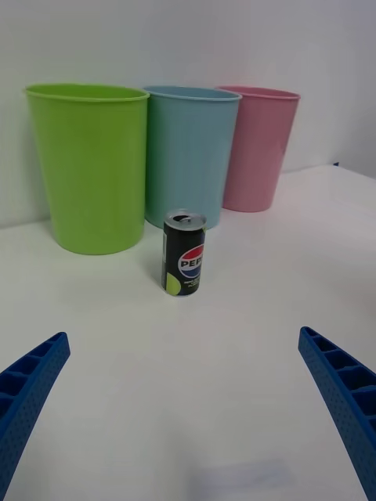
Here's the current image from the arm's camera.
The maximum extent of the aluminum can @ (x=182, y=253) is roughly four inches.
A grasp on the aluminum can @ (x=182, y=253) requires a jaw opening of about two inches.
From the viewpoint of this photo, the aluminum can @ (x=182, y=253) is fifteen inches away.
